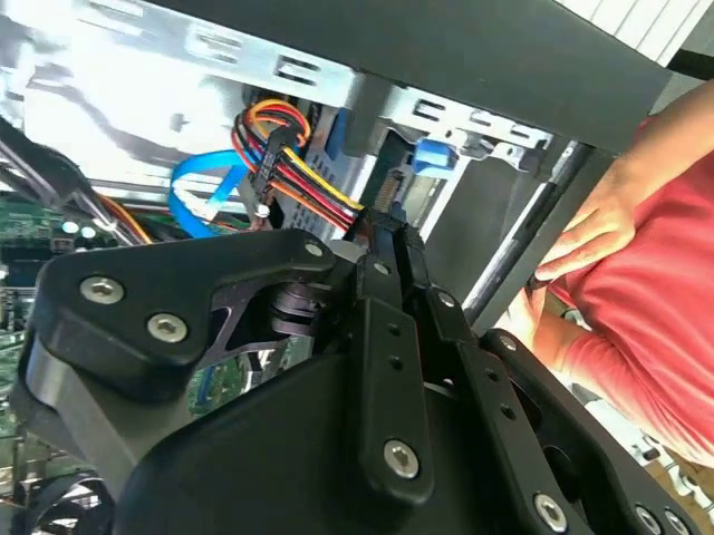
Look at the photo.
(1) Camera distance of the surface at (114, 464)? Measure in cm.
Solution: 6.2 centimetres.
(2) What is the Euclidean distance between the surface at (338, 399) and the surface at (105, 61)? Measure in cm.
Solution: 25.2 centimetres.
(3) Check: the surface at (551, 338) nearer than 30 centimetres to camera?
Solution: No.
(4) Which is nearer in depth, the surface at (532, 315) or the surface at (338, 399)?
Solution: The surface at (338, 399).
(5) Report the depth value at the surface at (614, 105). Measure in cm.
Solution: 17.2 centimetres.
